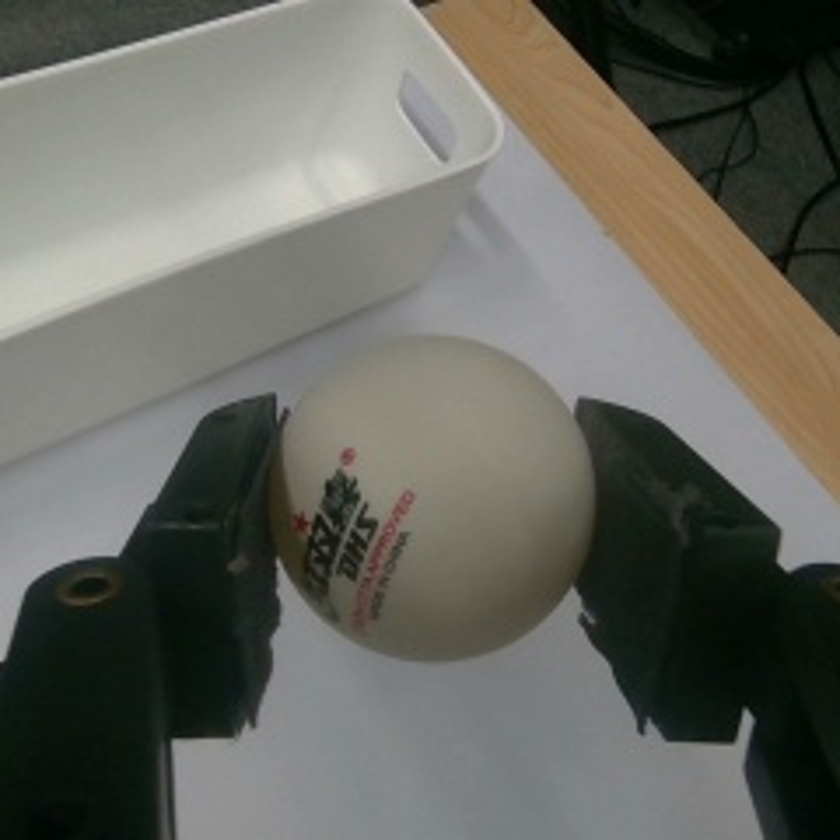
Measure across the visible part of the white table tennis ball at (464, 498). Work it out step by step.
Physical span ≈ 3.8 cm
Edge pixels: (271, 498), (593, 498)
Span in the image = 593 - 271 = 322 px
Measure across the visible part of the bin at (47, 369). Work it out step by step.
Physical span ≈ 12.3 cm
Edge pixels: (22, 75), (110, 418)
Span in the image = √((110 - 22)² + (418 - 75)²) = 354 px
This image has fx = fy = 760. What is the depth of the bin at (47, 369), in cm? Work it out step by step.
Depth = focal length × physical span / span in the image = 760 × 12.3 / 354 = 26.4 cm
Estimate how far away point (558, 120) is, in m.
0.454
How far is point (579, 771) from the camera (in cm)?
28.6
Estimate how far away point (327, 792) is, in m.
0.269
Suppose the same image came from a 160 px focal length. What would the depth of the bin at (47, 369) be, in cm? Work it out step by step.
Depth = focal length × physical span / span in the image = 160 × 12.3 / 354 = 5.6 cm
